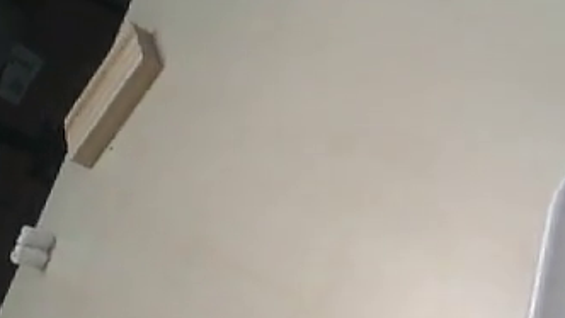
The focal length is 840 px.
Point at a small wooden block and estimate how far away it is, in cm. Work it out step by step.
Pixel: (130, 68)
Endpoints: (73, 159), (150, 34)
Apparent size = √((150 − 73)² + (159 − 34)²) = 147 px
True size ≈ 11.8 cm
Depth = focal length × true size / apparent size = 840 × 11.8 / 147 = 67.4 cm
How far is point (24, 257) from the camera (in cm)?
69.4
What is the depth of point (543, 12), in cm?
36.9
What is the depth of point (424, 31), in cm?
42.5
